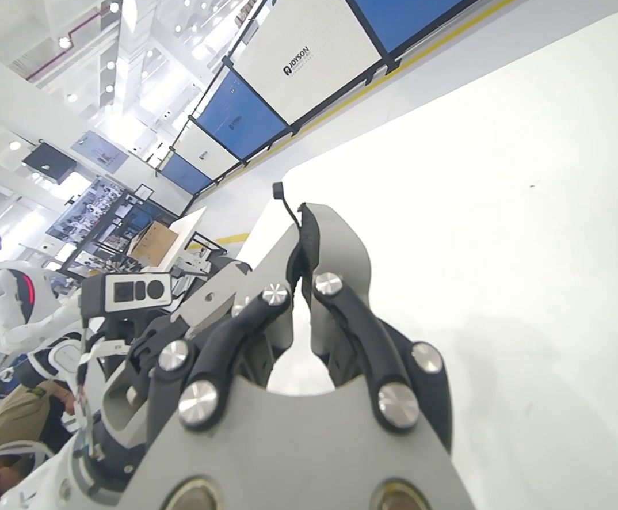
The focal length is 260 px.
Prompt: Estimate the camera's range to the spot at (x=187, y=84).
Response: 457 cm.

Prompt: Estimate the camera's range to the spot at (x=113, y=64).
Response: 414 cm.

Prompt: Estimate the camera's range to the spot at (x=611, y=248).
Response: 17 cm.

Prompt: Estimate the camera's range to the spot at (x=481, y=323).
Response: 21 cm.

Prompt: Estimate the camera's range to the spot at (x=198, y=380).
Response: 7 cm.

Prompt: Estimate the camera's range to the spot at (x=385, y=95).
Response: 188 cm.

